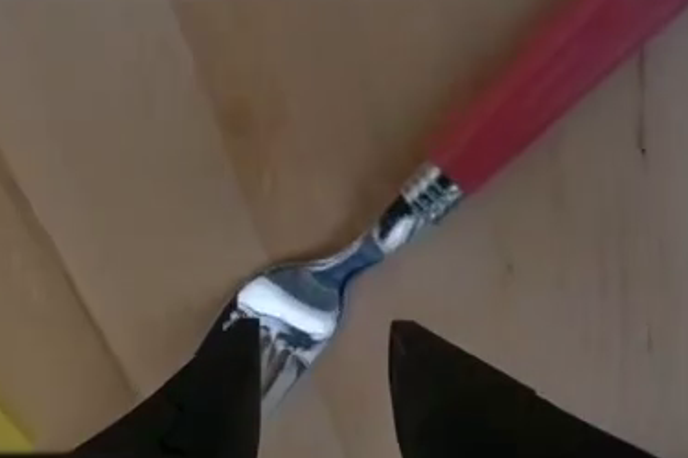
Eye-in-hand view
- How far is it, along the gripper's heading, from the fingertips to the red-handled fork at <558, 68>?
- 27 mm.
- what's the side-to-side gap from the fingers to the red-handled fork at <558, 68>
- 44 mm right.
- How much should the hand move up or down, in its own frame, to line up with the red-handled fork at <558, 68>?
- 49 mm up.
